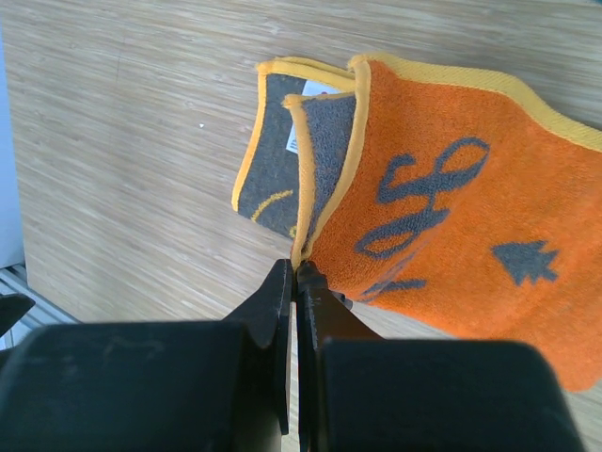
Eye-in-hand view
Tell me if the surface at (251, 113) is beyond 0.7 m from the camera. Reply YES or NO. NO
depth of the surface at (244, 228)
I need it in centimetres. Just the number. 31.4
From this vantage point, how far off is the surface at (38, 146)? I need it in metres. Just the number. 0.416
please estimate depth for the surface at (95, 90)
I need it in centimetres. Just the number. 35.0
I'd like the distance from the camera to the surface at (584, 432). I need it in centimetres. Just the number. 23.5
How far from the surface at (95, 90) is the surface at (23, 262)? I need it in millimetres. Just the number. 354
